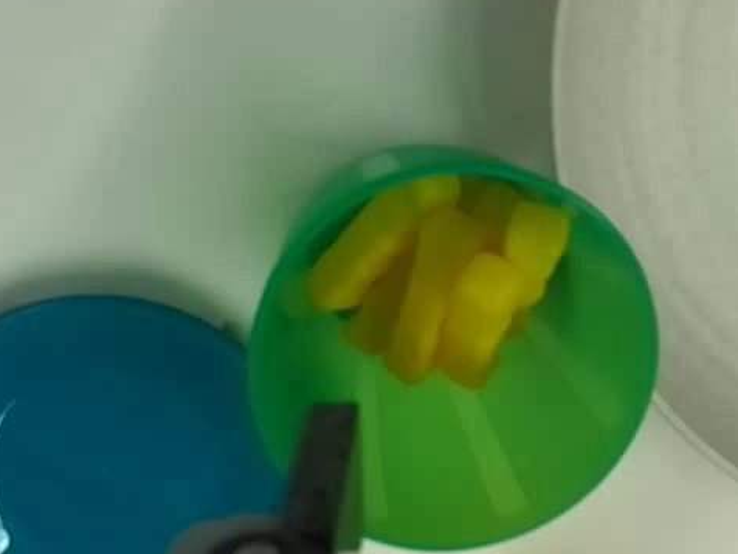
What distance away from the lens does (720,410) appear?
0.276 meters

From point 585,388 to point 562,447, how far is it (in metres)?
0.013

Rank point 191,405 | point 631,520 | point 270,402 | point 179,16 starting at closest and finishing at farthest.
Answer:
point 270,402
point 179,16
point 191,405
point 631,520

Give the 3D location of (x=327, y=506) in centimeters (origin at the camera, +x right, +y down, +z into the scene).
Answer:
(-0.4, 2.6, 12.8)

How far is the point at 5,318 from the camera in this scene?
272 mm

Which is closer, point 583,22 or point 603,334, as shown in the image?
point 603,334

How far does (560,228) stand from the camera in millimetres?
223

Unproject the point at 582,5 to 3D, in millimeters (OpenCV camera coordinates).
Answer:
(48, -60, 251)

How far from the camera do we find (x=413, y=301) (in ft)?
0.848

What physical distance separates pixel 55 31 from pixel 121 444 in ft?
0.329

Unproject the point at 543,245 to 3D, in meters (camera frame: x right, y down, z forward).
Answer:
(0.035, -0.006, 0.226)

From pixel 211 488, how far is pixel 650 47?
0.502 ft

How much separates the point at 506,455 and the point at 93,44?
13.0cm

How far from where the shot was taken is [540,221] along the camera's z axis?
223 mm

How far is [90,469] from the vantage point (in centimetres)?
28.7

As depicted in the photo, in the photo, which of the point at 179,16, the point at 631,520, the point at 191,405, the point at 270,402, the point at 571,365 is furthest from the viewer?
the point at 631,520

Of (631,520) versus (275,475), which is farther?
(631,520)

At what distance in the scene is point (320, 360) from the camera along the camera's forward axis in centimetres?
26.0

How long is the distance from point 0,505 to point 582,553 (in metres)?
0.155

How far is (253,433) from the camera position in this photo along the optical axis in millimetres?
287

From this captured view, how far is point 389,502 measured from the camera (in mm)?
230

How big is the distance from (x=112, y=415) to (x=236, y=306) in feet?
0.132

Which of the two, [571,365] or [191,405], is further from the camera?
[191,405]
